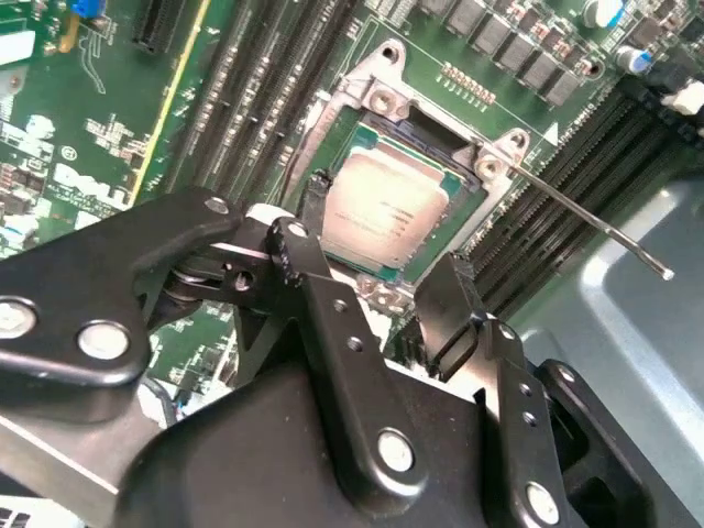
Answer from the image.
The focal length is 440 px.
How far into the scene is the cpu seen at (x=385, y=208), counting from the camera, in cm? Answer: The cpu seen at (x=385, y=208) lies at roughly 16.3 cm from the camera.
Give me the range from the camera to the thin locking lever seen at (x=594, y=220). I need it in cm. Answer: Relative to the camera, the thin locking lever seen at (x=594, y=220) sits at a depth of 12.0 cm.
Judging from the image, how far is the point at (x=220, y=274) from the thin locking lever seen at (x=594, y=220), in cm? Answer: A straight line from the point at (x=220, y=274) to the thin locking lever seen at (x=594, y=220) would be 10.1 cm long.
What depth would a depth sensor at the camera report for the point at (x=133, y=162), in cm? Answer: In this image, the depth of the point at (x=133, y=162) is roughly 16.0 cm.
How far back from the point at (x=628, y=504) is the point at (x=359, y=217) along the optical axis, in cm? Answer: Measured from the camera, the point at (x=359, y=217) sits behind the point at (x=628, y=504) by 7.9 cm.
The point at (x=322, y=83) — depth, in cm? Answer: The camera is separated from the point at (x=322, y=83) by 14.5 cm.
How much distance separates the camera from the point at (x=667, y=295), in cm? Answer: The point at (x=667, y=295) is at a depth of 15.7 cm.
